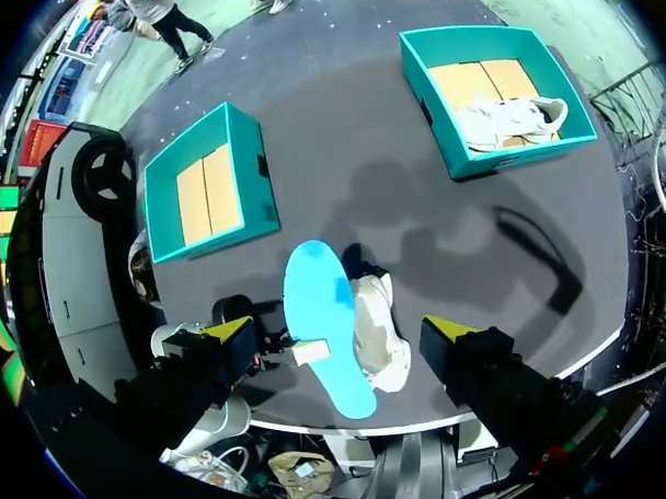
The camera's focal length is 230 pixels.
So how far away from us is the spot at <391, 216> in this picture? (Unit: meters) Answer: Looks like 0.464 m.
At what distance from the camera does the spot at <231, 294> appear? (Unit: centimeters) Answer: It's roughly 60.0 cm from the lens.
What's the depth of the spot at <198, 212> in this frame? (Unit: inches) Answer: 23.9 in from the camera.
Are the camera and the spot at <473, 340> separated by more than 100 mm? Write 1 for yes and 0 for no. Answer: 0
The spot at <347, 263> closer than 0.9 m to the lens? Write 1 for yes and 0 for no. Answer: 1
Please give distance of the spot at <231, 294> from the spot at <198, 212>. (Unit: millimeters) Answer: 262 mm
